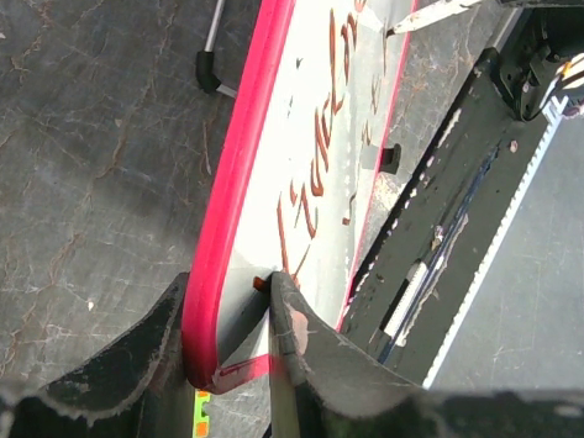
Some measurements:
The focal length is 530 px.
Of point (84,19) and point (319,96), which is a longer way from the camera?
point (84,19)
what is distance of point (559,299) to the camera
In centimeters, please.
60.3
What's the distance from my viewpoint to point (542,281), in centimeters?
58.1
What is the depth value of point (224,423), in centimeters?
35.4
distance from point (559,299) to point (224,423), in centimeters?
41.7
